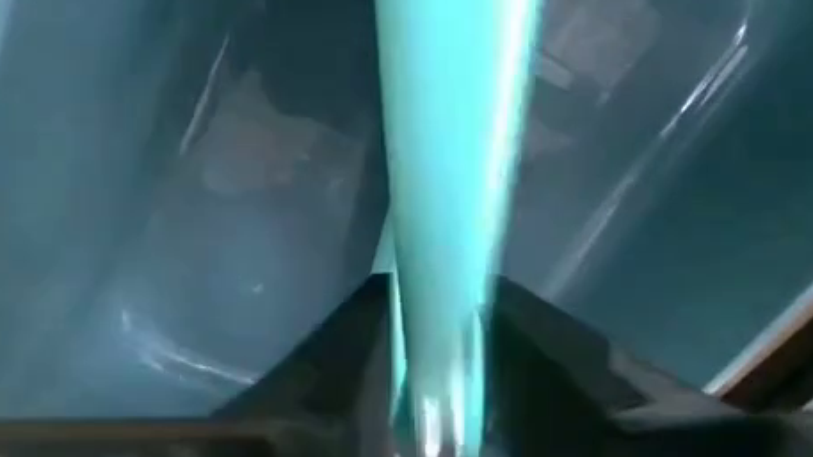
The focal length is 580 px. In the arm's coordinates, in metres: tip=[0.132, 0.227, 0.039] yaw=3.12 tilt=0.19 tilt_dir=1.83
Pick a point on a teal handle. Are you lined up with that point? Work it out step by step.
Teal handle: at (454, 89)
Where the gripper would land: (446, 292)
Gap right in the image ≈ -0.004 m
Gap up in the image ≈ 0.047 m
Image right, in the arm's axes = (cos(yaw), sin(yaw)) = (cos(3.12), sin(3.12)) = (-1.000, 0.022)
Image up, in the arm's axes = (-sin(yaw), cos(yaw)) = (-0.022, -1.000)
Move = gap right × image right + gap up × image up = -0.004 × (-1.000, 0.022) + 0.047 × (-0.022, -1.000) = (0.003, -0.047) m
New position = tip + move = (0.132, 0.227) + (0.003, -0.047) = (0.135, 0.180) m
Distance to move = √(0.003² + (-0.047)²) = 0.047 m
Lined up (within 0.02 m)? 0.047 ≥ 0.02, so no
